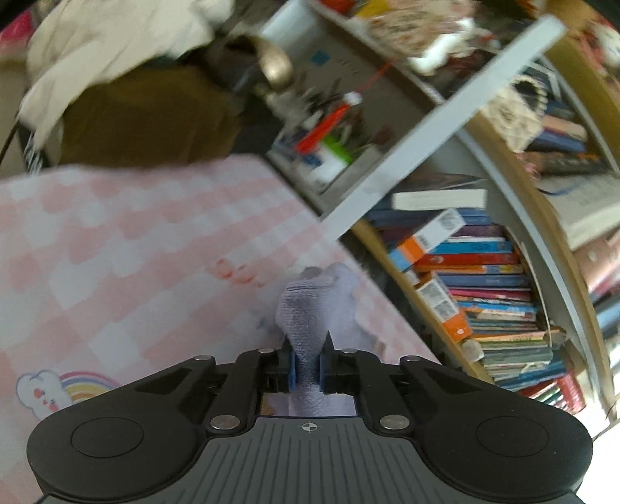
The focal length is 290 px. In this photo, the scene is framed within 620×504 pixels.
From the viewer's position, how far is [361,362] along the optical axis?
0.311ft

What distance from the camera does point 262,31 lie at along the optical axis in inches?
18.07

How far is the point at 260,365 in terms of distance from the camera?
9.3 cm

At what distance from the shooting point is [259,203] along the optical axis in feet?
1.244

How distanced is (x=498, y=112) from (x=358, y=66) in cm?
44.1

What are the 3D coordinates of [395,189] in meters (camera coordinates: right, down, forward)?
(0.135, -0.124, 0.438)

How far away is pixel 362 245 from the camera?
0.572 m

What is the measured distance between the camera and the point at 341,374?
0.314 ft

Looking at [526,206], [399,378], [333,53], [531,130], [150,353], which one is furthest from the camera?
[333,53]

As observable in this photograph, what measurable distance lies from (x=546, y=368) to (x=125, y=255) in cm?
82.1

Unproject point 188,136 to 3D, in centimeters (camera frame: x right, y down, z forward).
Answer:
(-13.4, -14.3, 27.4)

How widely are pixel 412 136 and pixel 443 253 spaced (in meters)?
0.234

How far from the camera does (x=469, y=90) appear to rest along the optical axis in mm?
332

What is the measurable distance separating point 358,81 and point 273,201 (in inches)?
19.18

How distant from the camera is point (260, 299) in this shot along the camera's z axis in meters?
0.270

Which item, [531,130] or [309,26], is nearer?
[531,130]

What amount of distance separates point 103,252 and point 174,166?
163 mm

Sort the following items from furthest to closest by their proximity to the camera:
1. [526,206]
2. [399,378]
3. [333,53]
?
[333,53]
[526,206]
[399,378]

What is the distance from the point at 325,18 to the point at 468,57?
0.308m

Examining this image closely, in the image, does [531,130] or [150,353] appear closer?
[150,353]

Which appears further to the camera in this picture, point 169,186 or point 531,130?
point 531,130

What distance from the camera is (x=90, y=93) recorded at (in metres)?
0.190

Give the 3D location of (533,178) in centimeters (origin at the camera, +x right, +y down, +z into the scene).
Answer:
(37.1, -14.9, 36.3)
